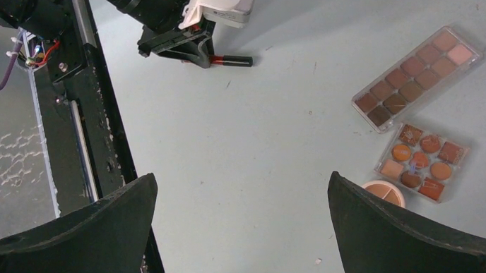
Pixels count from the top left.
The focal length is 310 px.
To centre the palette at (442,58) by trimming the frame, which side should I trim, left or right?
left
If you pull the round compact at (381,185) toward the centre of the photo, on which side of it are you, right or left?
left
Starting from the centre of the picture, which direction leads away from the round compact, right or left?
left
